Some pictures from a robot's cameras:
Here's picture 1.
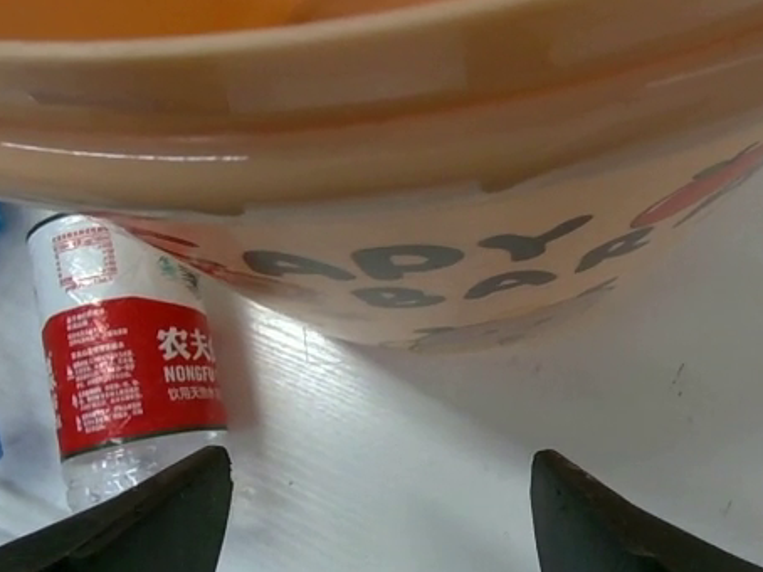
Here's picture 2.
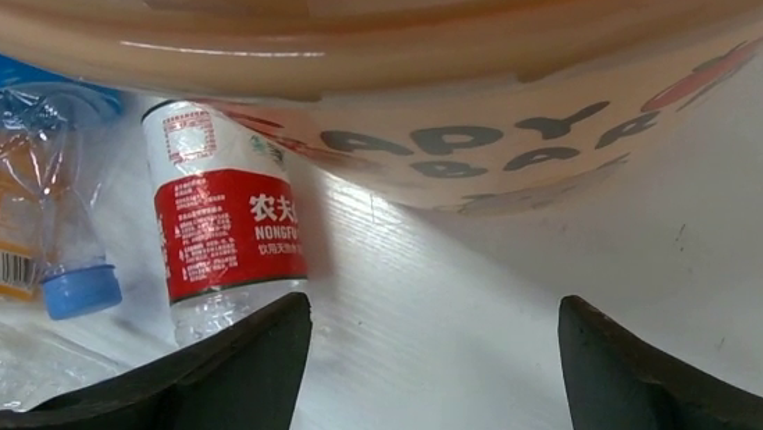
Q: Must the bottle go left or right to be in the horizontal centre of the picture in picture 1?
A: right
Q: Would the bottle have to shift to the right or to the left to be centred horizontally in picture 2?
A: right
